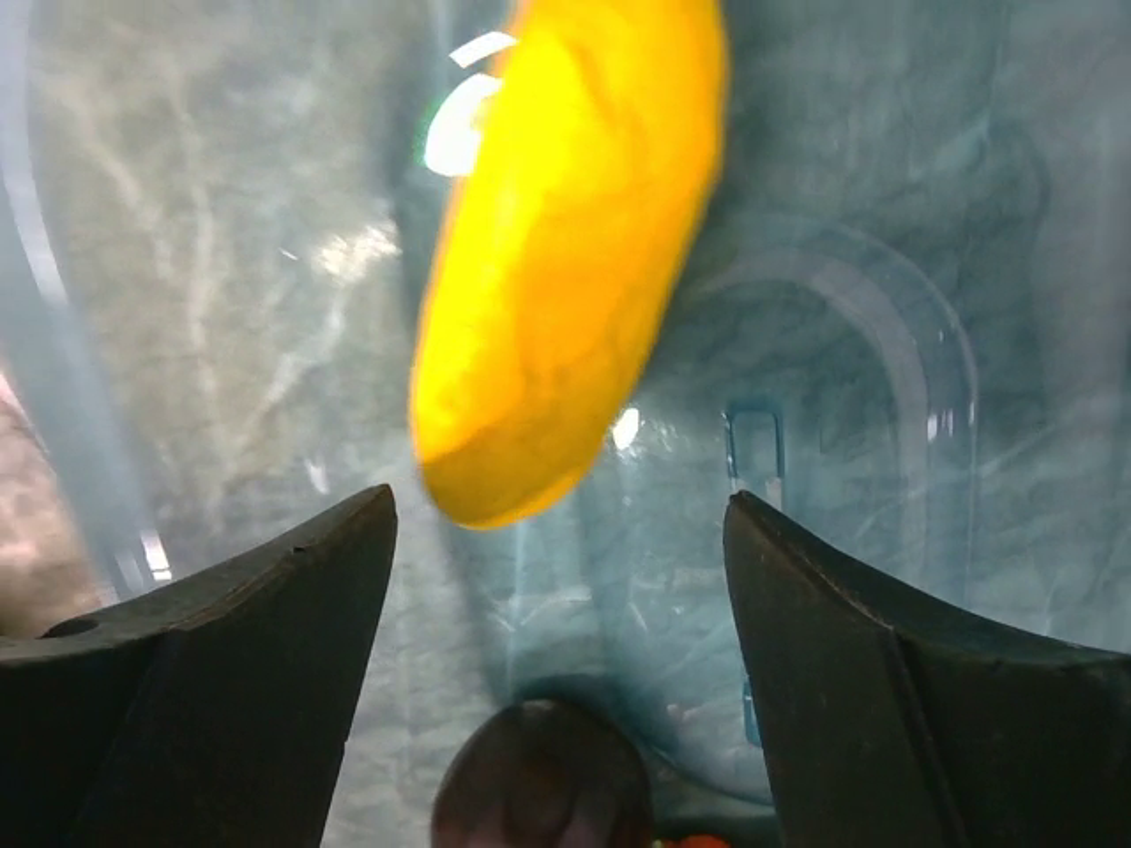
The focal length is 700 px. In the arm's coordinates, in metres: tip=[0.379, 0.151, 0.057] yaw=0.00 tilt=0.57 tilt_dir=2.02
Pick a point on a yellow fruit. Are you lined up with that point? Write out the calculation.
Yellow fruit: pixel (571, 225)
Where the gripper would land: (553, 506)
Error right in the image ≈ 0.008 m
Error up in the image ≈ 0.059 m
Image right, in the arm's axes = (cos(yaw), sin(yaw)) = (cos(0.00), sin(0.00)) = (1.000, 0.000)
Image up, in the arm's axes = (-sin(yaw), cos(yaw)) = (0.000, 1.000)
Move = error right · image right + error up · image up = 0.008 · (1.000, 0.000) + 0.059 · (0.000, 1.000) = (0.008, 0.059) m
New position = tip + move = (0.379, 0.151) + (0.008, 0.059) = (0.387, 0.210) m
Length of the move = √(0.008² + 0.059²) = 0.060 m
Lined up (within 0.02 m)? 0.060 ≥ 0.02, so no
